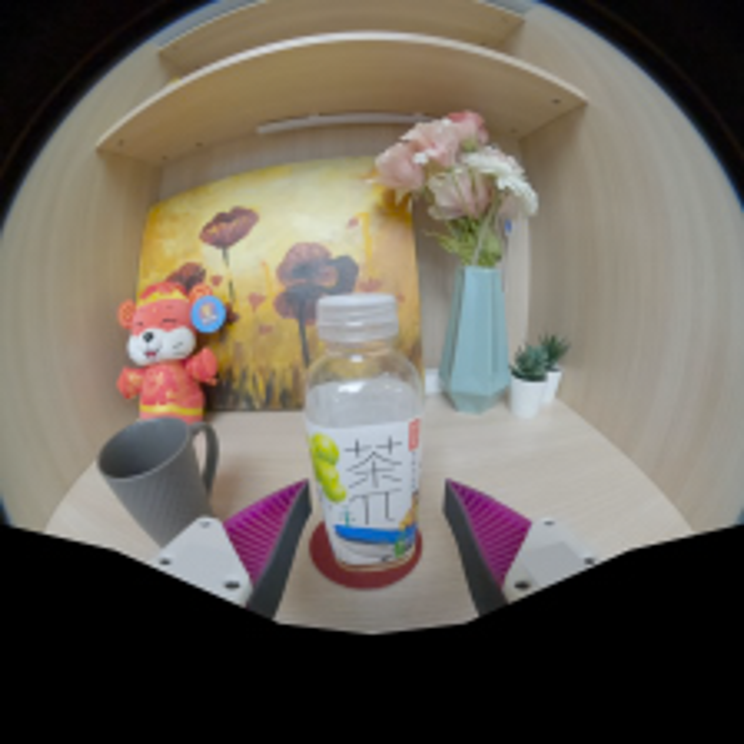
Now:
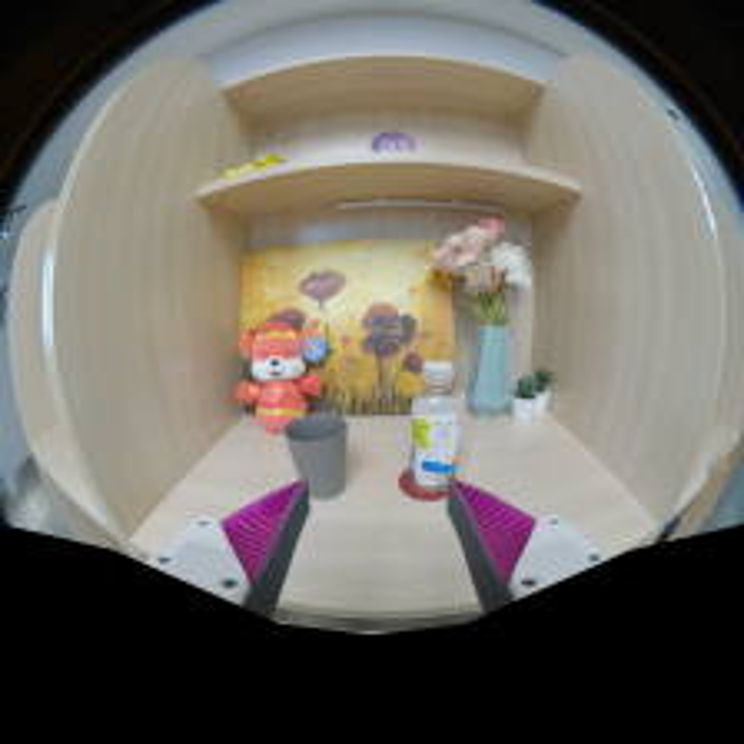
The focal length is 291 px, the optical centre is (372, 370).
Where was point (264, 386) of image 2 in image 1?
[145, 373]
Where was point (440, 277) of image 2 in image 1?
[393, 199]
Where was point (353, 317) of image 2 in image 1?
[267, 266]
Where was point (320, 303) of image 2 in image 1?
[224, 252]
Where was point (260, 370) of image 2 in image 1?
[135, 349]
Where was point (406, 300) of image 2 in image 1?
[344, 236]
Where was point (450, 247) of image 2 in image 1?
[404, 146]
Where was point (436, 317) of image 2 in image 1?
[389, 258]
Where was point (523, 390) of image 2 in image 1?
[525, 367]
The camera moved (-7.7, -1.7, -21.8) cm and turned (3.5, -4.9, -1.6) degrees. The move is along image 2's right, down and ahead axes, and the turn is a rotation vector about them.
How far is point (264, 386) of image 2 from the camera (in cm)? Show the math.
Match in image 1: (145, 373)
Lens distortion: too large to triangulate
Depth by eye ~ 56.9 cm
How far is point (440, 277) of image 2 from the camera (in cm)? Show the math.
Match in image 1: (393, 199)
Lens distortion: too large to triangulate
Depth by eye ~ 61.1 cm
